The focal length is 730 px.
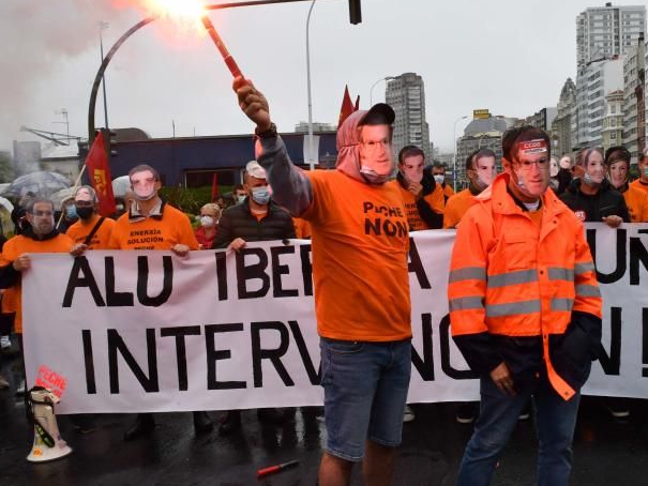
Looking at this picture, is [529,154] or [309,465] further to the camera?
[309,465]

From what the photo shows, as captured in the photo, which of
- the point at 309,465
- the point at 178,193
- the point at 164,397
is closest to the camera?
the point at 309,465

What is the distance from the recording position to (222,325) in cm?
600

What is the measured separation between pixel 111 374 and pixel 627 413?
414 cm

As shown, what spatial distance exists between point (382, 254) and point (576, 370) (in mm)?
1075

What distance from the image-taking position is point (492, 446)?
346 centimetres

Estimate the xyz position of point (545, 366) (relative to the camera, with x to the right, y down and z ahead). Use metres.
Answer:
(1.04, 0.58, 3.34)

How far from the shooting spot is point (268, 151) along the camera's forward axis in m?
2.99

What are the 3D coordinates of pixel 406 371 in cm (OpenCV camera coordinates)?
(42, 65, 366)

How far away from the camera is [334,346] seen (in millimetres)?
3487

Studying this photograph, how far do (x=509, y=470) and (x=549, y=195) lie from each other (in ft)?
6.66

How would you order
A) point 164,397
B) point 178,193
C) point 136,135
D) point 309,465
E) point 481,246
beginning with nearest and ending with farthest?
point 481,246 < point 309,465 < point 164,397 < point 178,193 < point 136,135

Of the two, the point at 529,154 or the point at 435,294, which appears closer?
the point at 529,154

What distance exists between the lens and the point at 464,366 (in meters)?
5.69

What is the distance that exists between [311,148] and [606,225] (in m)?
15.9

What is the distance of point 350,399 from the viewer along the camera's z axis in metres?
3.44

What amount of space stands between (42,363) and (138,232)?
1.30 meters

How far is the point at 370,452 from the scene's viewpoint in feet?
12.2

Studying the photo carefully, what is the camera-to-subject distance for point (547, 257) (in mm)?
3354

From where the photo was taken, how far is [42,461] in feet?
18.4

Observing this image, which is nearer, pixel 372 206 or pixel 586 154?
pixel 372 206

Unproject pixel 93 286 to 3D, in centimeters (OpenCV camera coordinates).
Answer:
(-185, 36, 616)

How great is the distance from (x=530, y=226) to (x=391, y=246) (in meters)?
0.67
